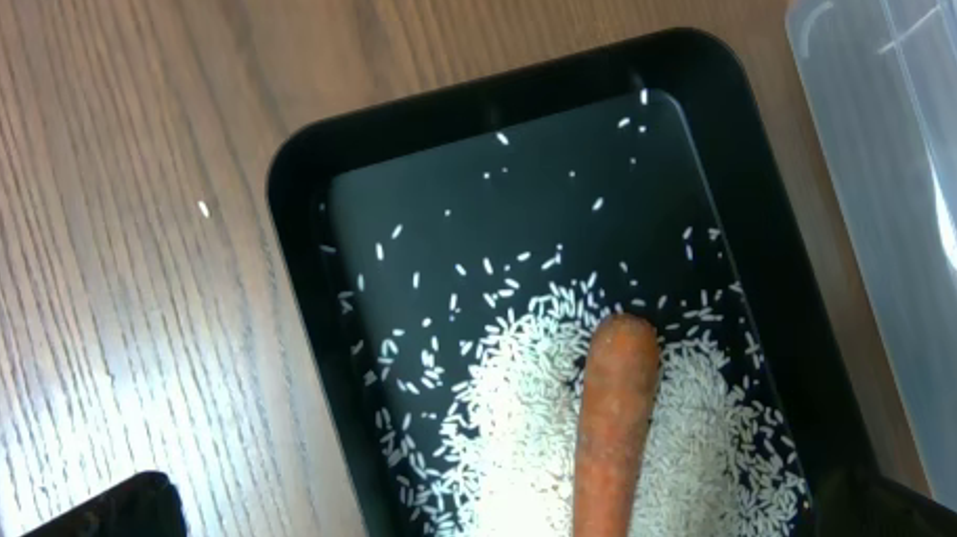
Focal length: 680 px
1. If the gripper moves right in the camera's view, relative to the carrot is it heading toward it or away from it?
toward it
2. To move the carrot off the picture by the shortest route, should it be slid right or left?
right
